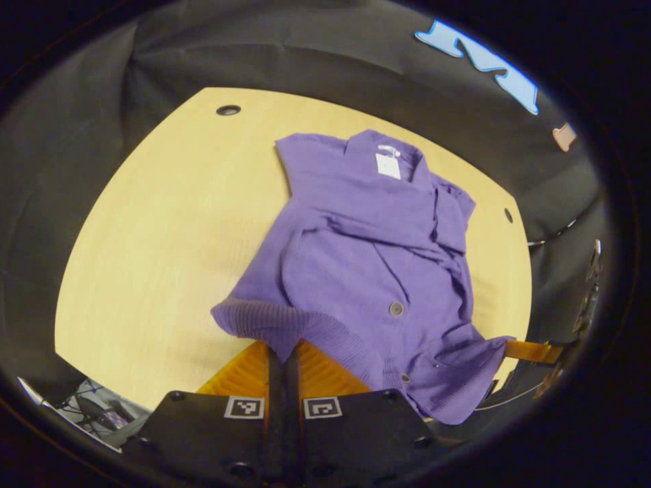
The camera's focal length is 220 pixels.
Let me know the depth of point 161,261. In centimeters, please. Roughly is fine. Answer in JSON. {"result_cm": 24}
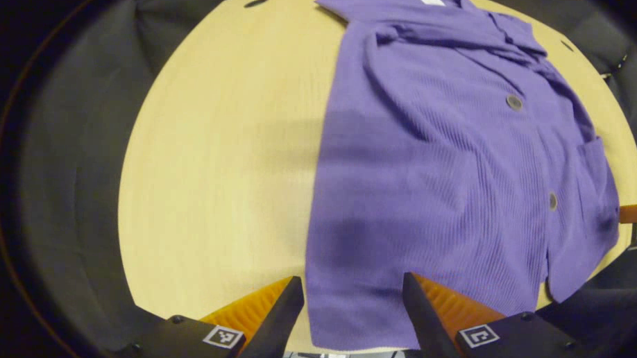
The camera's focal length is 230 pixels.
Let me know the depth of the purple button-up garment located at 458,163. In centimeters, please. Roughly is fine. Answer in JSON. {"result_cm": 16}
